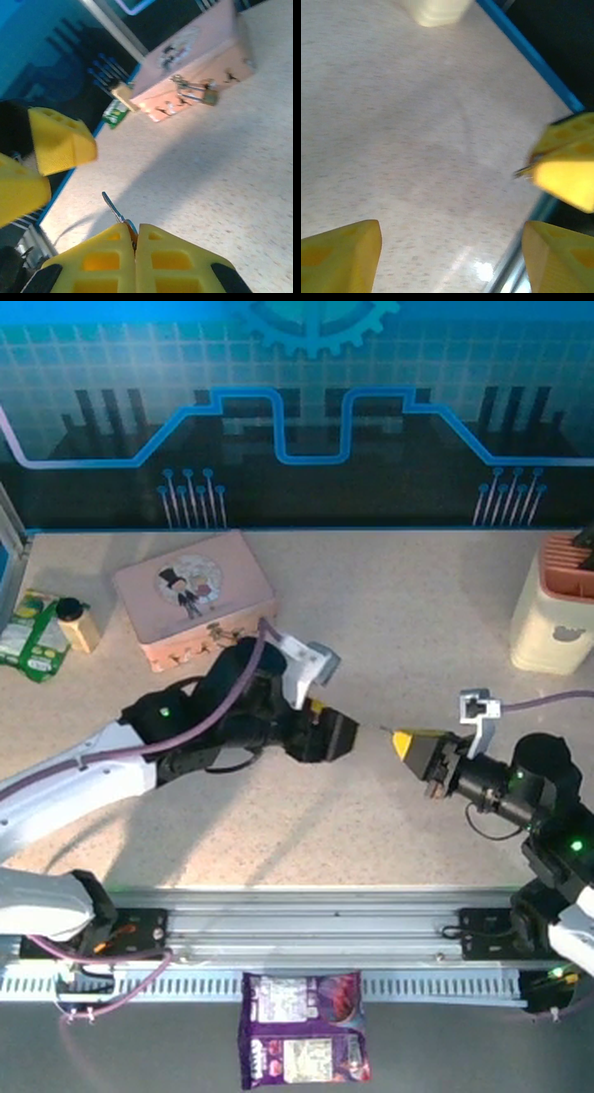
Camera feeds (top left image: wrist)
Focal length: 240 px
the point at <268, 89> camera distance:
389 mm
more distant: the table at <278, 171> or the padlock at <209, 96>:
the padlock
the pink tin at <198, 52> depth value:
435 mm
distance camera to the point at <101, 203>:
531 mm
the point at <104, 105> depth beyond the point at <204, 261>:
816 mm
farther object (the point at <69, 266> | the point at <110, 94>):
the point at <110, 94>
